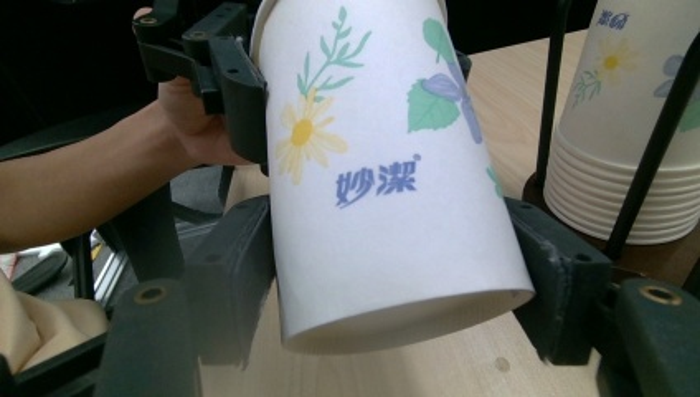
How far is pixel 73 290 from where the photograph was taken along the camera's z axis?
4.008 ft

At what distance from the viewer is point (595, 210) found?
0.181 meters

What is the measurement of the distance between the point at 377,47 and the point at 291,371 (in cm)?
15.5

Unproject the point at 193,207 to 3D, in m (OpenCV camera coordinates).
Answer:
(-0.609, 0.038, 1.403)

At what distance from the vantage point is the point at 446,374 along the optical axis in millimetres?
159

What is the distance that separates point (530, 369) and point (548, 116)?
0.136 m

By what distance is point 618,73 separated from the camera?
0.490ft

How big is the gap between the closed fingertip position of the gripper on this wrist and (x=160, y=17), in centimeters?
10.3

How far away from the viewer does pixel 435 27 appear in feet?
0.273

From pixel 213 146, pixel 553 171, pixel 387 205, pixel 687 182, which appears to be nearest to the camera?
pixel 387 205

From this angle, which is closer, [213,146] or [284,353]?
[284,353]

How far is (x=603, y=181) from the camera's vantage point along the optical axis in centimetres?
17.1

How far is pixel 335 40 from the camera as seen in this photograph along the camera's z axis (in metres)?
0.077

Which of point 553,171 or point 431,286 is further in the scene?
point 553,171

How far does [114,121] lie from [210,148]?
9.02 inches

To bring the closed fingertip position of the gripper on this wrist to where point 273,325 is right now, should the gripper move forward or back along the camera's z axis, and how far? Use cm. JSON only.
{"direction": "forward", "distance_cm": 8.2}

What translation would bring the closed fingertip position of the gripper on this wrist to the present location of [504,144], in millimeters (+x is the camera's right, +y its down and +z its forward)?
(119, -51, 184)

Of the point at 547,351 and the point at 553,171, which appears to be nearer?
the point at 547,351

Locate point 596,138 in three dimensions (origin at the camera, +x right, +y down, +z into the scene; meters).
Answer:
(0.115, -0.028, 0.166)

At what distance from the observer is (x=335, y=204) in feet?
0.207

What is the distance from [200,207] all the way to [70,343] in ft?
4.039

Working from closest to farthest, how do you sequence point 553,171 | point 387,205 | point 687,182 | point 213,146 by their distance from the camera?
point 387,205 < point 687,182 < point 553,171 < point 213,146

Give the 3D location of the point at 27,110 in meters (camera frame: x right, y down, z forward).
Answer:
(-0.910, -0.248, 1.008)

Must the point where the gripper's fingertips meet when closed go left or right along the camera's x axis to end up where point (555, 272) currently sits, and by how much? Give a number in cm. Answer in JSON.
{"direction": "right", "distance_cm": 3.0}

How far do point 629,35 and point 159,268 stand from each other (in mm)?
508

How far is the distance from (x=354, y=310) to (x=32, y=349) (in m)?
0.276

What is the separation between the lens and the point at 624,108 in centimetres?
15.1
